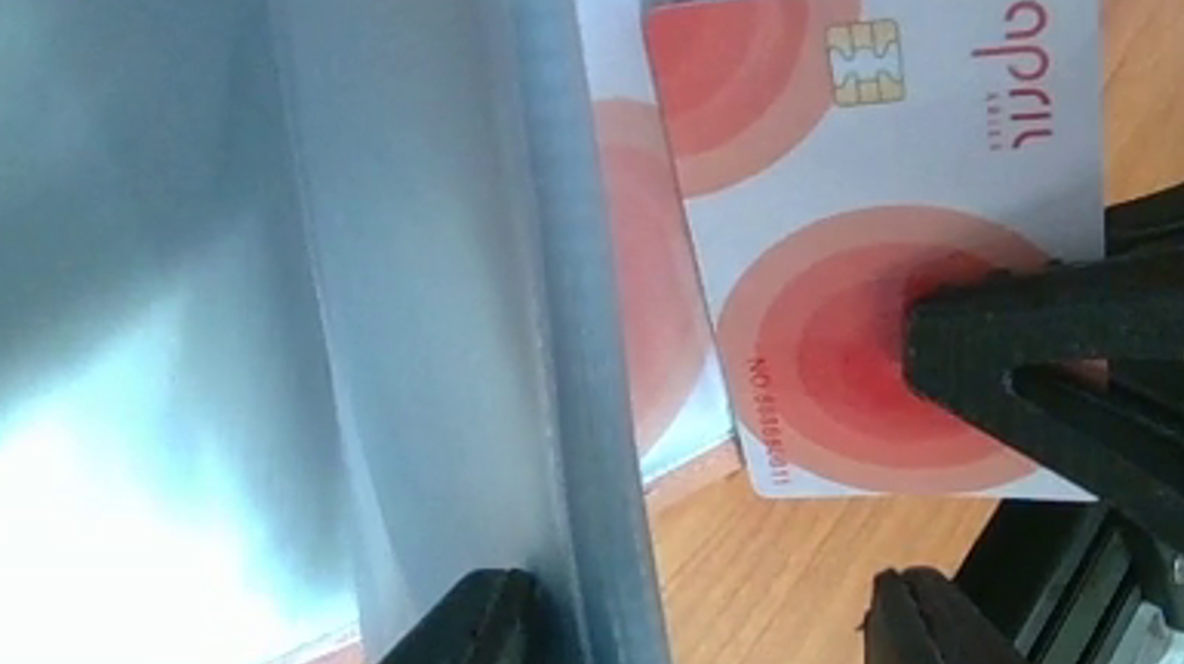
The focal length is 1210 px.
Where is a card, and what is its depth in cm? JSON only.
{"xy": [887, 139], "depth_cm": 15.2}
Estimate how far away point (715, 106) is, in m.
0.154
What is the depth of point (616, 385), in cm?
8.7
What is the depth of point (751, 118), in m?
0.155
